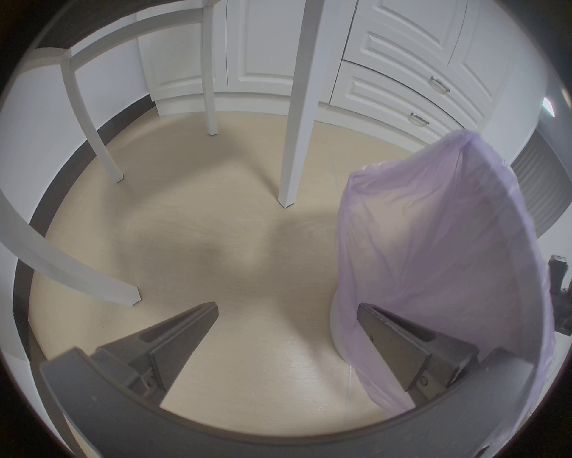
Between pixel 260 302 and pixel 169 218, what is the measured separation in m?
0.24

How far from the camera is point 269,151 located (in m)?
0.40

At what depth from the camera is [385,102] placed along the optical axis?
0.43 m

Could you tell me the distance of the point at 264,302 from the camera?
0.704 ft

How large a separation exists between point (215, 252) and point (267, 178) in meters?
0.20

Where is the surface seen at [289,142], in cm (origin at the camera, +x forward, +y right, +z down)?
(19.3, 0.6, -11.9)

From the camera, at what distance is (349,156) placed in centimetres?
44.5

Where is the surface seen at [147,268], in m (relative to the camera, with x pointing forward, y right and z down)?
(0.208, -0.240, 0.068)

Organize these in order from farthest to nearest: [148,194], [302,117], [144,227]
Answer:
1. [148,194]
2. [144,227]
3. [302,117]

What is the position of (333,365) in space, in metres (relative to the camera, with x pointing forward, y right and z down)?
(0.176, 0.072, 0.201)

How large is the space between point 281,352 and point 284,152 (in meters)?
0.29

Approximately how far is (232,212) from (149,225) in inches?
6.97

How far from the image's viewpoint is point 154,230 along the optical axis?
0.24 metres

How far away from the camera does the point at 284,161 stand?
8.83 inches

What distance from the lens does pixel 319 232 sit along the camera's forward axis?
0.941 feet

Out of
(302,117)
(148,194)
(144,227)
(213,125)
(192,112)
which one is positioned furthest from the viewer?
(192,112)

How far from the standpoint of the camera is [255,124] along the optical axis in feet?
1.60

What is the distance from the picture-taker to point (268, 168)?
0.36 meters

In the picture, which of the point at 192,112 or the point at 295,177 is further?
the point at 192,112

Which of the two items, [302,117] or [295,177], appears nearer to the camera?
[302,117]

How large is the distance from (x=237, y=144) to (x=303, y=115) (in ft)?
1.07

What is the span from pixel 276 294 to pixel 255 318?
0.05 metres

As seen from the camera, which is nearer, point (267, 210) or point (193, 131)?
point (267, 210)
